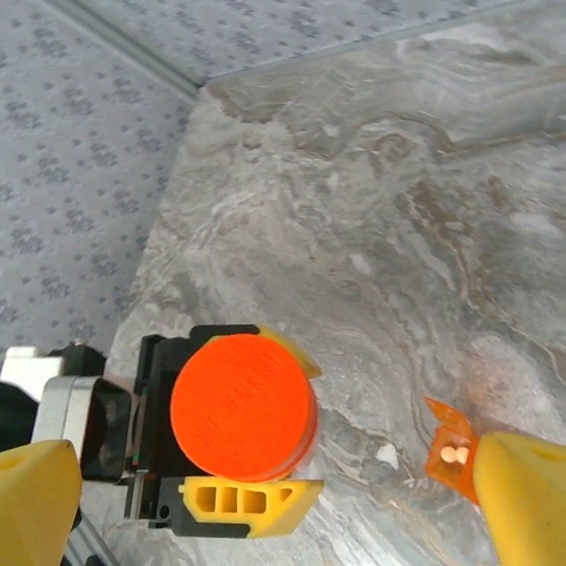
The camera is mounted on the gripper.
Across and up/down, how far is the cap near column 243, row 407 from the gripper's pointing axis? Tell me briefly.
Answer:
Shift 0.011 m to the left and 0.034 m down.
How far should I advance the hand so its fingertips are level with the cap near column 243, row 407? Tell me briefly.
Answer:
It's 0.056 m.
